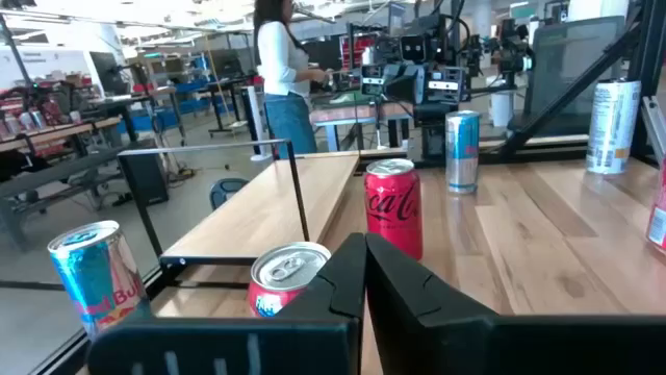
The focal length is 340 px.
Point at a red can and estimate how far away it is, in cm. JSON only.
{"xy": [391, 177], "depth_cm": 36.4}
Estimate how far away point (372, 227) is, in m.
0.397
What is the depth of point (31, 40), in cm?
371.5
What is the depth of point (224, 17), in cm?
467.0
